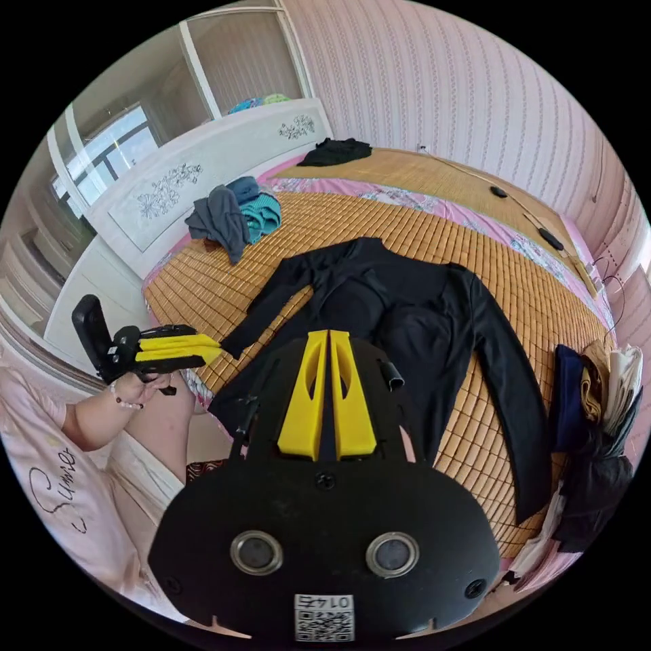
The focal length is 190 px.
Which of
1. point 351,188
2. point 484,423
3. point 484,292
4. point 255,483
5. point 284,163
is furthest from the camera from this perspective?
point 284,163

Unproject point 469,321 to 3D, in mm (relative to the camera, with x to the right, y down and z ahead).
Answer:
(268, -21, 297)

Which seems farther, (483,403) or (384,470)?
(483,403)

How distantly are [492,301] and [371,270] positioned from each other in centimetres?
28.1

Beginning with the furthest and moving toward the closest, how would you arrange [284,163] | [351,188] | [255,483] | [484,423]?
[284,163], [351,188], [484,423], [255,483]

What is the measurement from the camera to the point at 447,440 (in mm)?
234

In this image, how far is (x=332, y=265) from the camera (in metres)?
0.41

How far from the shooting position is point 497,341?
273 mm

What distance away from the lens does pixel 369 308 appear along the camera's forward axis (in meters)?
0.34

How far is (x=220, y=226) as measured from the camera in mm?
484

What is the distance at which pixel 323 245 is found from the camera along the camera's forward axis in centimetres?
47.9

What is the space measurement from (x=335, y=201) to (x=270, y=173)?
0.71 metres

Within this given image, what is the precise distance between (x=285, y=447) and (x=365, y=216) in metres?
0.63

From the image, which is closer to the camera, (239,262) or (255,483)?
(255,483)

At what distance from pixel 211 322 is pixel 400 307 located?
16.92 inches

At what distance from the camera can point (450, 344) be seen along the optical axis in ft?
0.95

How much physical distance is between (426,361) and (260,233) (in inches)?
22.83

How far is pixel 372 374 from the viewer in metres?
0.09

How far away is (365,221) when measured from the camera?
509 millimetres

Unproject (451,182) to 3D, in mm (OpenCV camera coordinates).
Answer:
(594, -712, 617)

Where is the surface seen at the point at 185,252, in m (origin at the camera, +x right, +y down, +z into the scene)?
(-0.612, -0.344, 0.644)

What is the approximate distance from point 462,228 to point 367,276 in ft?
1.28

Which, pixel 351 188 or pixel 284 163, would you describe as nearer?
pixel 351 188
